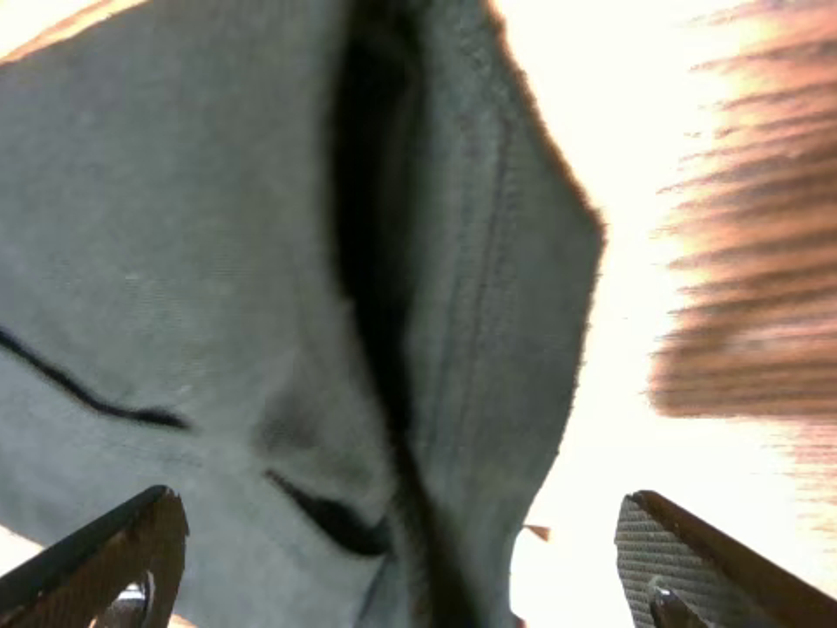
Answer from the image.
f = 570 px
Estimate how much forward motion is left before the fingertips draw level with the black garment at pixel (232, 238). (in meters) Roughly 0.038m.
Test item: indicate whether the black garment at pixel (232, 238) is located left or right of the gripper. The answer is left.
